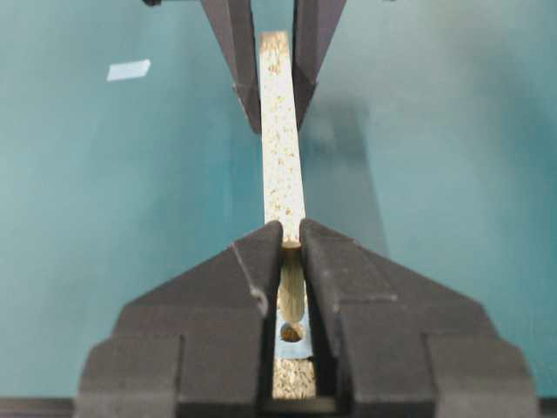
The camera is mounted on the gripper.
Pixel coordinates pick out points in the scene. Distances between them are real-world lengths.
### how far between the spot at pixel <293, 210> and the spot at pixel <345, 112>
0.150 metres

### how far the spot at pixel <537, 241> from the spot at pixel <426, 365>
0.219 metres

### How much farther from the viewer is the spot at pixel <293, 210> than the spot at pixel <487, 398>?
0.138 metres

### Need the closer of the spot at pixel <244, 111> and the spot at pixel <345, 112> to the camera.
The spot at pixel <244, 111>

